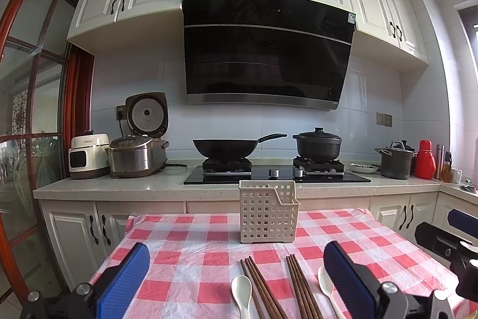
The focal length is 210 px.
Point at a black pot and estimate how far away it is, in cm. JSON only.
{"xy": [320, 146], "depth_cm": 89.7}
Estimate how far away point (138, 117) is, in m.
1.071
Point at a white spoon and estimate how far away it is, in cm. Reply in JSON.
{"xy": [240, 286], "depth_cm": 34.4}
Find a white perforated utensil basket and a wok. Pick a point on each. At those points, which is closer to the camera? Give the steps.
White perforated utensil basket: pixel (269, 204), depth ≈ 49.0 cm
Wok: pixel (214, 149), depth ≈ 87.5 cm
Compare the depths: 49.0 < 87.5
Closer to the camera: white perforated utensil basket
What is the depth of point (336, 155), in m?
0.928
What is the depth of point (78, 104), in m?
1.045
